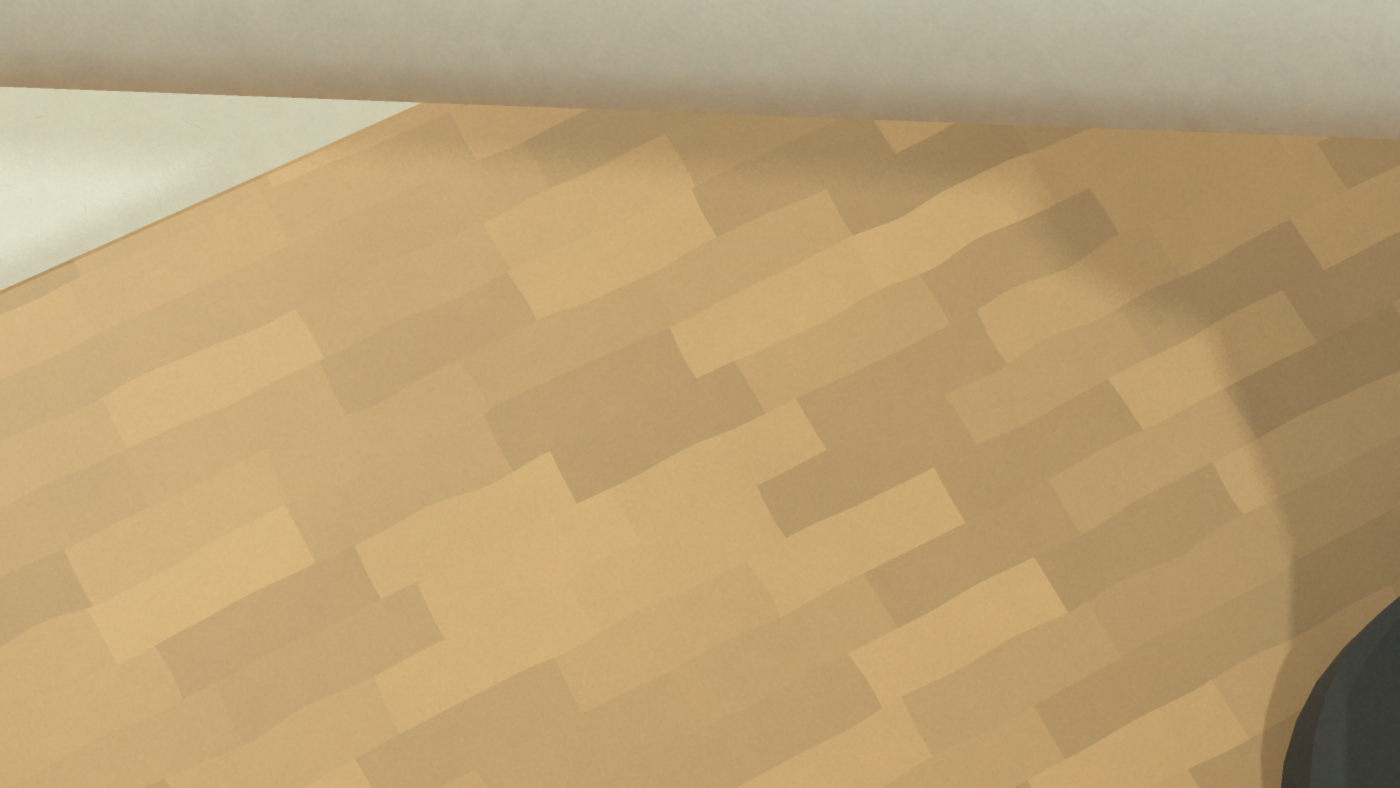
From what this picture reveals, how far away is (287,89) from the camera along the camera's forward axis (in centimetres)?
29.6

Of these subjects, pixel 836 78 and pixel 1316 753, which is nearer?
pixel 836 78

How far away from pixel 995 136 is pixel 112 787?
0.912 ft

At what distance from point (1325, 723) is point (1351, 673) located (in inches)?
0.53

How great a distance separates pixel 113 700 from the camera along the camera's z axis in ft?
2.05

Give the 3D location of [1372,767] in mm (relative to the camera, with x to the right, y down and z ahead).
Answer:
(153, 85, 601)

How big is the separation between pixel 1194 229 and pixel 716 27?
0.44m

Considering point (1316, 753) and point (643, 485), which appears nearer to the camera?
point (1316, 753)

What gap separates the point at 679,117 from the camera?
690mm

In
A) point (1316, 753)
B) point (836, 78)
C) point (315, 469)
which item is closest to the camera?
point (836, 78)

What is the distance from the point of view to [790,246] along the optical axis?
0.68 m

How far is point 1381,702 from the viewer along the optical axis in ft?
1.99

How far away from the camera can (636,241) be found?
0.68 meters

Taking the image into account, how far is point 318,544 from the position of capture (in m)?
0.64

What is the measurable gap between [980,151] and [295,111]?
887mm

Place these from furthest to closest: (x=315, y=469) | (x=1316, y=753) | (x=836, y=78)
(x=315, y=469), (x=1316, y=753), (x=836, y=78)

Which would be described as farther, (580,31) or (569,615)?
(569,615)

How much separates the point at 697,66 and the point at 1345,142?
1.523 feet

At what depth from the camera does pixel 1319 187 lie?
69.4cm

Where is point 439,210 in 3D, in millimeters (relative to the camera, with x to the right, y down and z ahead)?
(-67, -47, 677)

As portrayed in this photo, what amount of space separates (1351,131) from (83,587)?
432 mm

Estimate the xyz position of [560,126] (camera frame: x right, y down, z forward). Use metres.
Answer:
(-0.036, -0.070, 0.687)

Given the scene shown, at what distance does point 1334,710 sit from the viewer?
607 mm
